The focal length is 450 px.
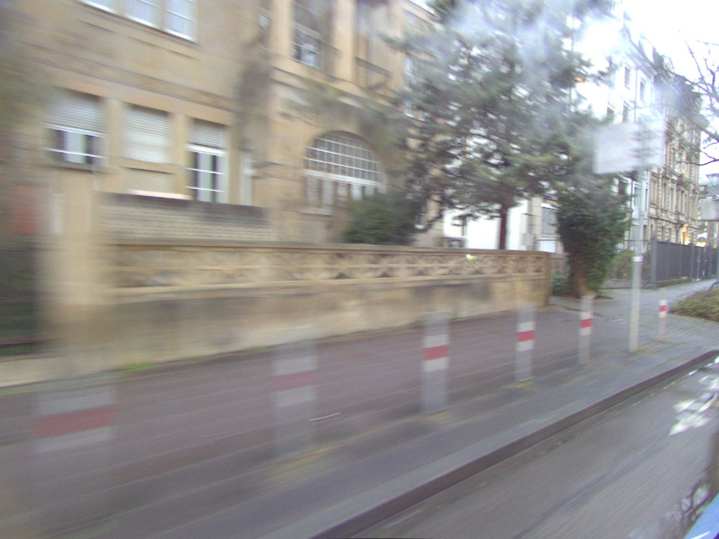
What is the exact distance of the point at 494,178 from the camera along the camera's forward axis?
8.92 metres

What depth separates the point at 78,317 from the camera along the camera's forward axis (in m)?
4.60

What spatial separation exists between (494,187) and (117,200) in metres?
7.25

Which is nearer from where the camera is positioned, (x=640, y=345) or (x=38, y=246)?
(x=38, y=246)

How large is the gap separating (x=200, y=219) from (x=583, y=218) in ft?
34.8

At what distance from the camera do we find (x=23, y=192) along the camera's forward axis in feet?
15.8

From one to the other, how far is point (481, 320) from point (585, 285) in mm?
6445

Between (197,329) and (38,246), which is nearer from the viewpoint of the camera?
(38,246)

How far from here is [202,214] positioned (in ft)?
31.1

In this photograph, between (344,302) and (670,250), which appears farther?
(670,250)

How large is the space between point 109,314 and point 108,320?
0.07 m

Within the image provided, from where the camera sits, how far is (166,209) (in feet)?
29.4

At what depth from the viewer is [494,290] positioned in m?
9.73

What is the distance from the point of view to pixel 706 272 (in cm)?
2569

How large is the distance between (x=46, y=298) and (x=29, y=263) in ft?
1.50

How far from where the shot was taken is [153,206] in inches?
346

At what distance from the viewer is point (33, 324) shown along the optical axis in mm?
4646

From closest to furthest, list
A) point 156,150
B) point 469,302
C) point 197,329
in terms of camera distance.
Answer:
point 197,329
point 469,302
point 156,150

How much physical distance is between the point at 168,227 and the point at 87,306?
4.67 metres

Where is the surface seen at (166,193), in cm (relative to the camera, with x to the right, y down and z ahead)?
(-457, -174, 1083)

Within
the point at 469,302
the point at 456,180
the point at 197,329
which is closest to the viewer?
the point at 197,329

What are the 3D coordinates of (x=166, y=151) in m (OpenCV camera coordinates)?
(-4.65, -2.74, 10.99)

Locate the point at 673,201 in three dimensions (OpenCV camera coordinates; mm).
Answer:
(29891, -6165, 40827)
